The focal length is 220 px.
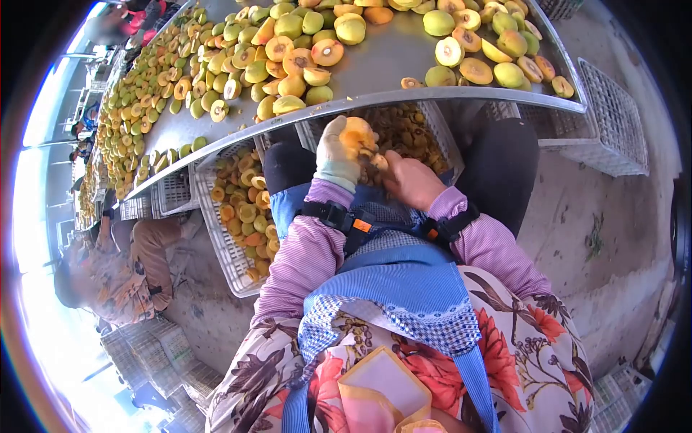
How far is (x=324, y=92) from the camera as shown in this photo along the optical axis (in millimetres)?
365

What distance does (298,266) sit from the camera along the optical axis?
28.6cm

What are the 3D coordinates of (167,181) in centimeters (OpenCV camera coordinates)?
(-98.1, -25.3, 86.2)

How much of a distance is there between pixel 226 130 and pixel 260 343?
522 millimetres

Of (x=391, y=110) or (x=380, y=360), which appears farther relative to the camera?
(x=391, y=110)

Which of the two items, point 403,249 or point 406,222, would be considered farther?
point 406,222

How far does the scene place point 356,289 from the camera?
7.85 inches

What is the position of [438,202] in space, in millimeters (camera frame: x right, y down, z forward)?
(119, -36, 286)

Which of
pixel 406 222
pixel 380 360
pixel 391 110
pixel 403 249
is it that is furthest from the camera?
pixel 391 110

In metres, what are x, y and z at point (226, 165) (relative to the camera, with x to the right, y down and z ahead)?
(-0.477, -0.241, 0.725)

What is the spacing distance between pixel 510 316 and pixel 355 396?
168 mm

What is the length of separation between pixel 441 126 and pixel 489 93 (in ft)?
0.630

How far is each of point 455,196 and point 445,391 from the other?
24.5 cm

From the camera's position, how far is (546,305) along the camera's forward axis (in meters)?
0.171

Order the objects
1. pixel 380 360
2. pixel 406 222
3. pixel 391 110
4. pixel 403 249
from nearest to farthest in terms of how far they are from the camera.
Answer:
1. pixel 380 360
2. pixel 403 249
3. pixel 406 222
4. pixel 391 110

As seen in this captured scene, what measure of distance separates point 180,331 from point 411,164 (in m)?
2.110

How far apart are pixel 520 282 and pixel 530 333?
0.362 feet

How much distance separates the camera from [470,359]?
12.8 centimetres

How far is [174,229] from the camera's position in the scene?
0.888 m

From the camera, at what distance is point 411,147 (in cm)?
57.8

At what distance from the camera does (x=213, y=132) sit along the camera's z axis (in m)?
0.482

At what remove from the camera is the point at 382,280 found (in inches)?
8.52
